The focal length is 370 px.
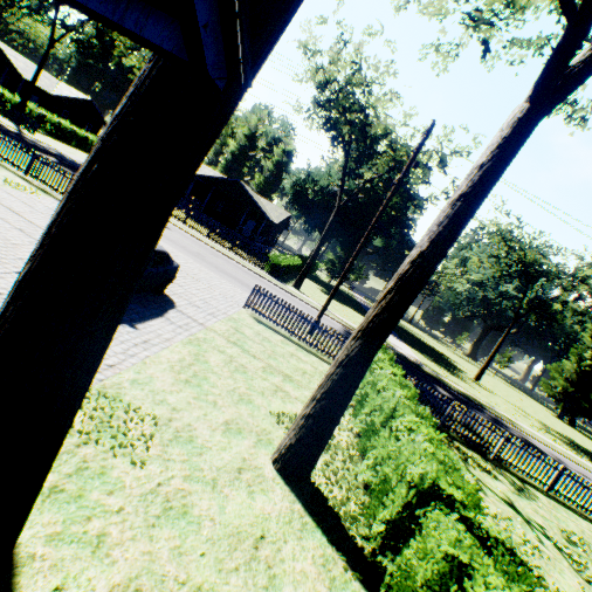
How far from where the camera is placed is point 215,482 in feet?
19.8

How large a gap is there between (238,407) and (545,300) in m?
46.1

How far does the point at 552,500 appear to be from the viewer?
15.9 m

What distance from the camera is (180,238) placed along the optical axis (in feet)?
84.4

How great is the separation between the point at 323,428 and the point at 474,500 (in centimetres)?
256

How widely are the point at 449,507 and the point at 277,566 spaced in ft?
8.36

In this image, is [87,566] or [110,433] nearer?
[87,566]

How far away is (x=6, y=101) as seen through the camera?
36.0m

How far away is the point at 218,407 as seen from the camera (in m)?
8.09

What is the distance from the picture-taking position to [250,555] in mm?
5178

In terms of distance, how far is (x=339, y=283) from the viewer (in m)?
18.8

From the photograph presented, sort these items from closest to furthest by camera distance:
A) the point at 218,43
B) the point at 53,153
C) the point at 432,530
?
the point at 218,43 < the point at 432,530 < the point at 53,153

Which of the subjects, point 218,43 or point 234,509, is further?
point 234,509

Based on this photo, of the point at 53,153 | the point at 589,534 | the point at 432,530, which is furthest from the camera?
the point at 53,153

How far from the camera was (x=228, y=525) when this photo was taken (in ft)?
17.7

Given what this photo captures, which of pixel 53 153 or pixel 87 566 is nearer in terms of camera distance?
pixel 87 566

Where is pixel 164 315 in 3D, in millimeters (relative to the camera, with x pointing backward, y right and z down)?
(-11166, -3939, 551)

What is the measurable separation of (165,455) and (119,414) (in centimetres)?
104

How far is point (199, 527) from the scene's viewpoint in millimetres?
5115

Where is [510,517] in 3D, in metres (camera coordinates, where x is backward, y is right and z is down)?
(-11.56, 6.30, 6.47)

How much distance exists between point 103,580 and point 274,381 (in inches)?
290

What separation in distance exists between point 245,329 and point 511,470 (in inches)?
507

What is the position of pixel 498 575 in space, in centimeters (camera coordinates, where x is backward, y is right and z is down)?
(-459, 234, 321)
